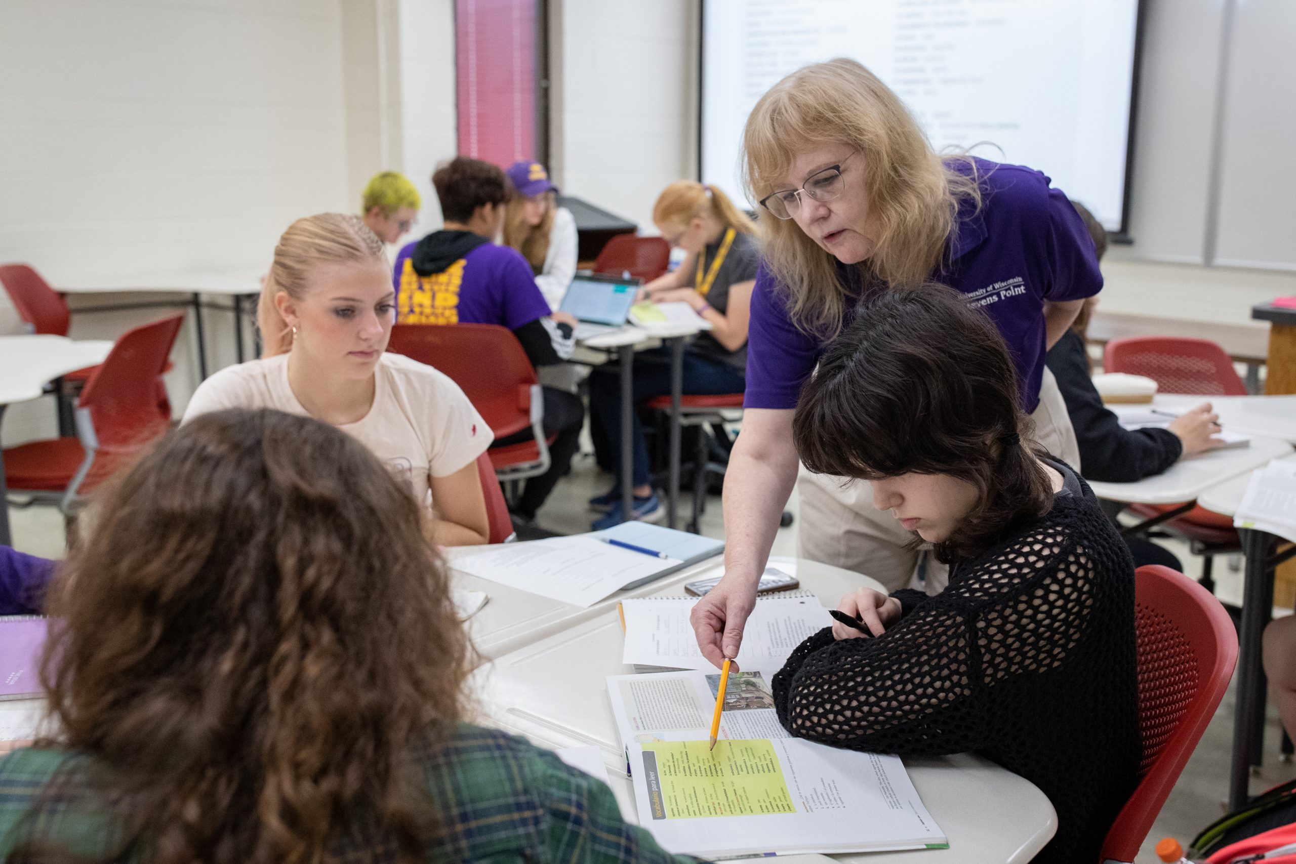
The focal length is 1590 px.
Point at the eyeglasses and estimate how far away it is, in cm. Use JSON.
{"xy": [810, 187], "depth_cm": 193.8}
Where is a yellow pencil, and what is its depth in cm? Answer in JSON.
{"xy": [720, 702], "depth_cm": 166.6}
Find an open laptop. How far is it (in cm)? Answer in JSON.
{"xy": [599, 303], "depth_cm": 417.4}
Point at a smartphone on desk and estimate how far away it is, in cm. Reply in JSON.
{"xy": [766, 583], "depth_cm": 207.8}
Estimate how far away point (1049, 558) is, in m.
1.595
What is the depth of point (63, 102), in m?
4.835
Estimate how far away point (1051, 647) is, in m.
1.592
